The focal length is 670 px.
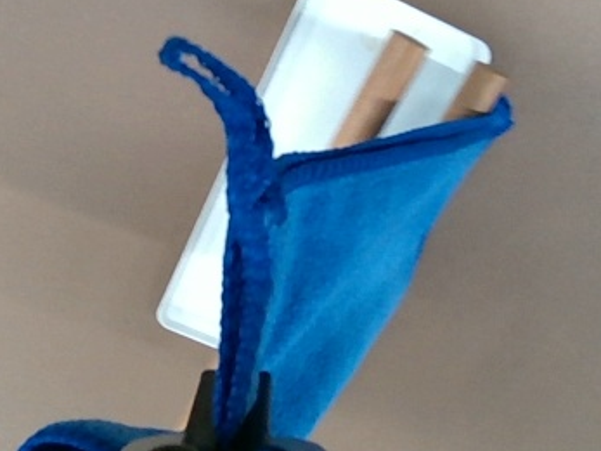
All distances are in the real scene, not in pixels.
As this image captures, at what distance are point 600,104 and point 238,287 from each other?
0.32 metres

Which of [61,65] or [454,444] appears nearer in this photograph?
[61,65]

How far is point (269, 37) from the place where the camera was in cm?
36.7

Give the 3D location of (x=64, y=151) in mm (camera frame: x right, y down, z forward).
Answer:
(-141, -44, 395)

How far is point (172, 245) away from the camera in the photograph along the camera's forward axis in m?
0.42

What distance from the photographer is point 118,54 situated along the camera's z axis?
37.1 cm

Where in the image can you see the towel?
(357,262)

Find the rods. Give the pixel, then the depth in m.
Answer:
[383, 91], 0.239 m

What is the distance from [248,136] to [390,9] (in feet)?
0.82

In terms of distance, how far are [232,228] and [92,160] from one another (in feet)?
0.94

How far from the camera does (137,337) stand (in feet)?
1.47

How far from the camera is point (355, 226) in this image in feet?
0.71

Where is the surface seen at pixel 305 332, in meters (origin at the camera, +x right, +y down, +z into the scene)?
(0.001, 0.034, 0.220)

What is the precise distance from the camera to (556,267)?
0.42m

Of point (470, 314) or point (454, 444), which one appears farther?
point (454, 444)

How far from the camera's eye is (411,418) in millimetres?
474

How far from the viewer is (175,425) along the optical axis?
1.572ft

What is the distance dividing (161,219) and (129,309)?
70mm

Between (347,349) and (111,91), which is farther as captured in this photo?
(111,91)
